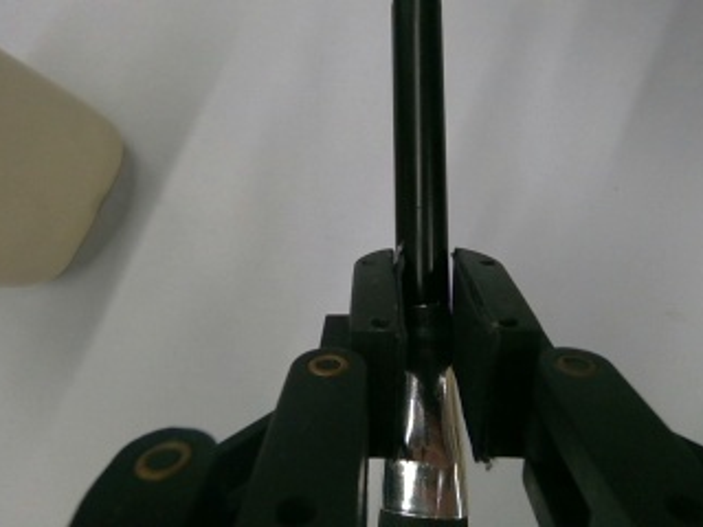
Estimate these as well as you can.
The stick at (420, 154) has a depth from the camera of 8.9cm.
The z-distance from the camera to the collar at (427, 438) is 8.4cm.
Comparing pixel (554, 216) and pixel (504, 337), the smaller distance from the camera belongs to pixel (504, 337).
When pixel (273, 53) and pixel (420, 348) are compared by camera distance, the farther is pixel (273, 53).
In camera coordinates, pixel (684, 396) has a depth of 17.0cm.
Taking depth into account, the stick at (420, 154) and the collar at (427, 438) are 5.2cm apart.
